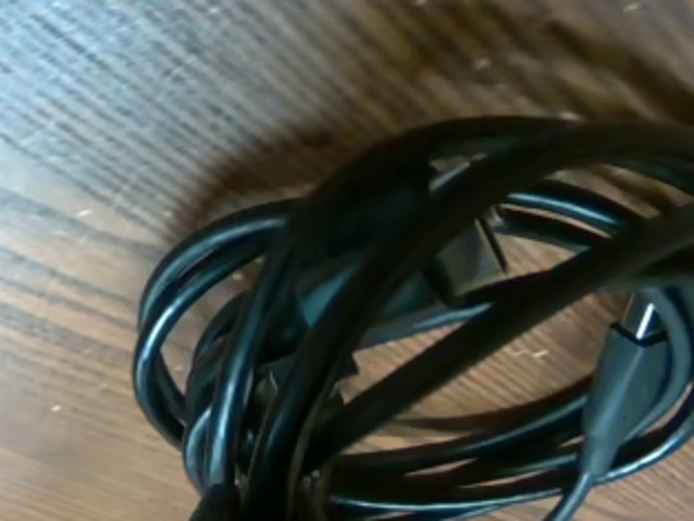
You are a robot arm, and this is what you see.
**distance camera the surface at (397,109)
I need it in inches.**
~4.4 inches

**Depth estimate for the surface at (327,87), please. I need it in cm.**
~10.9 centimetres

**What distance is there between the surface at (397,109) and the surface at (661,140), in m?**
~0.038 metres

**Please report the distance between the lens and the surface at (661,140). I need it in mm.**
~108 millimetres

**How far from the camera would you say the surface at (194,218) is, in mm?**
~132 millimetres

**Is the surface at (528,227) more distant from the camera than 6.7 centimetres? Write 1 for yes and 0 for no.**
1

